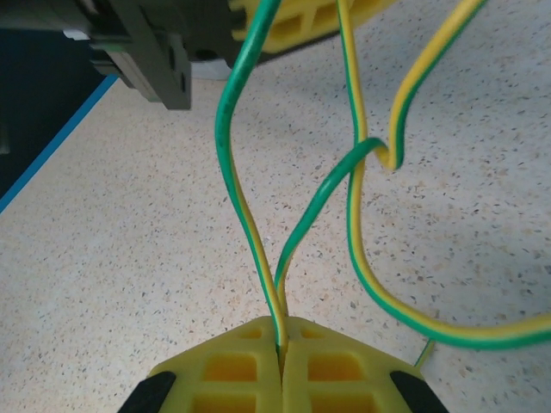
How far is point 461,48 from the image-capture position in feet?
0.825

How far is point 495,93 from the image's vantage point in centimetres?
22.0

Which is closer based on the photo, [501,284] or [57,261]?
[501,284]

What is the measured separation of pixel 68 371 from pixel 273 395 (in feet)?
0.970

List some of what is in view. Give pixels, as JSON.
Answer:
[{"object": "green-yellow cable", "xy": [225, 153]}]

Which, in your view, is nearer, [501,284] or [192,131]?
[501,284]

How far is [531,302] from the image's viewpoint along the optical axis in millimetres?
158

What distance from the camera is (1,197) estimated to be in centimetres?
56.3

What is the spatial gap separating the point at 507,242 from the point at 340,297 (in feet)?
0.308

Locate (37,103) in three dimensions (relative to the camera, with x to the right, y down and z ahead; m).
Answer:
(-0.400, -0.178, 0.557)

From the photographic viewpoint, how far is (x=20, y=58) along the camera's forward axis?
52.3cm

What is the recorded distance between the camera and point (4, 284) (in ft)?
1.296

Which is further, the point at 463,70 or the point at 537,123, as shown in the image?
the point at 463,70

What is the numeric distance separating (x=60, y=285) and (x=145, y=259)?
0.382ft

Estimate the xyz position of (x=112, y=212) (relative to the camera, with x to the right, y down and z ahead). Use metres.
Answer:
(-0.178, 0.002, 0.363)

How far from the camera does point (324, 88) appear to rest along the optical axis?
302mm

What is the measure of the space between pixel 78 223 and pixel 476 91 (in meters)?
0.408

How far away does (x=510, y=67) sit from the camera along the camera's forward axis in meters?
0.224
